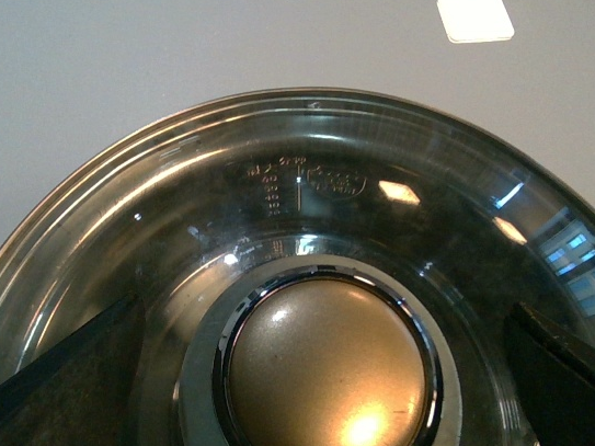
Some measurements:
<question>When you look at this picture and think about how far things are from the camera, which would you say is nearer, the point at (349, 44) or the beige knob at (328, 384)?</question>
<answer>That would be the beige knob at (328, 384).</answer>
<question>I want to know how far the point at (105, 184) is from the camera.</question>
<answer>6.4 in, roughly.</answer>
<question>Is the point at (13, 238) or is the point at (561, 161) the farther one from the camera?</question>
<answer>The point at (561, 161) lies farther out.</answer>
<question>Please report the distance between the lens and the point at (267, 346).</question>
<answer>That's 3.6 in.</answer>
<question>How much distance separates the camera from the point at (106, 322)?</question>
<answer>Around 3.4 in.</answer>
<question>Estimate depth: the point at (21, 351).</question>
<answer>The camera is 5.7 in from the point at (21, 351).</answer>
